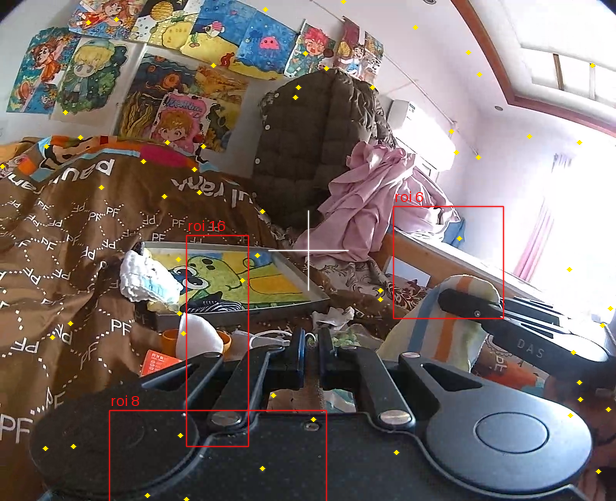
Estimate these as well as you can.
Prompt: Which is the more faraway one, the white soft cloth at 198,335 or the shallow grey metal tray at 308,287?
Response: the shallow grey metal tray

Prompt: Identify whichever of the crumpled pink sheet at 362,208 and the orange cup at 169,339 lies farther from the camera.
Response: the crumpled pink sheet

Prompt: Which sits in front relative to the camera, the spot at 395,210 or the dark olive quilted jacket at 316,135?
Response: the spot at 395,210

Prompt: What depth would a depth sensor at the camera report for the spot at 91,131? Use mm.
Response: 793 mm

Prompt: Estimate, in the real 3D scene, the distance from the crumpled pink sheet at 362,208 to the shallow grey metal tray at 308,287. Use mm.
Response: 290 mm

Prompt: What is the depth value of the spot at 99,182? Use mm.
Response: 525 mm

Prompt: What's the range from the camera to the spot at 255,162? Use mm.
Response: 1038 mm

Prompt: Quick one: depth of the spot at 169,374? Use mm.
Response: 77 mm

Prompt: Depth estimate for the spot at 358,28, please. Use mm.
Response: 1271 mm

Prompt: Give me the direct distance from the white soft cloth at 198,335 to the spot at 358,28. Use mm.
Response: 1825 mm

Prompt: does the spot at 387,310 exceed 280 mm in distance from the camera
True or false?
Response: true

